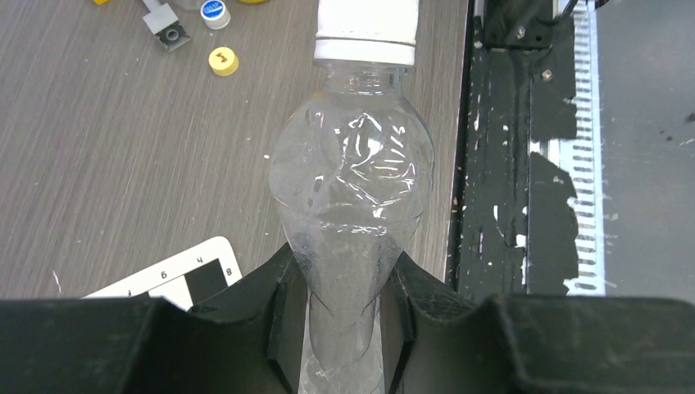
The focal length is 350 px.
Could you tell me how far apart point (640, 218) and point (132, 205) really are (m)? 0.492
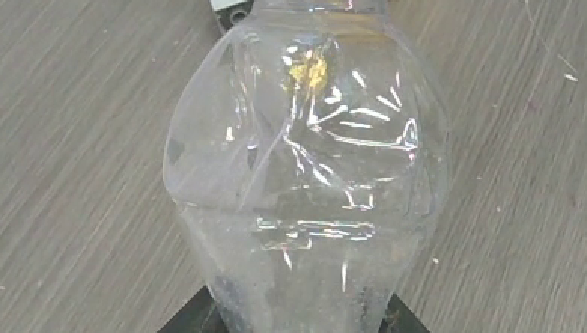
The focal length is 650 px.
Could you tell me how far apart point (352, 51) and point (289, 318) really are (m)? 0.045
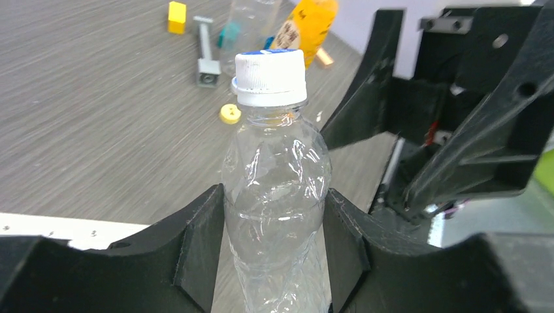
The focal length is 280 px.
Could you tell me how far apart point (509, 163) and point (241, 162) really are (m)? 0.159
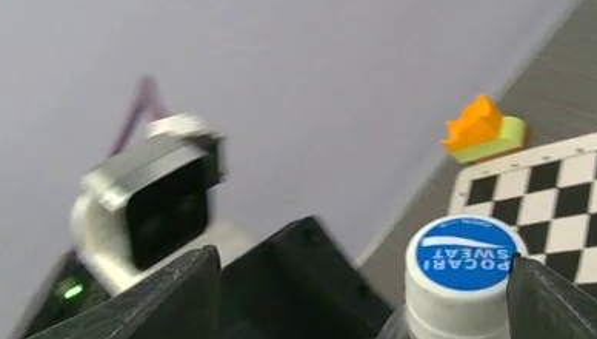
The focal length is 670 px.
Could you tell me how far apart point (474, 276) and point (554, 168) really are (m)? 0.524
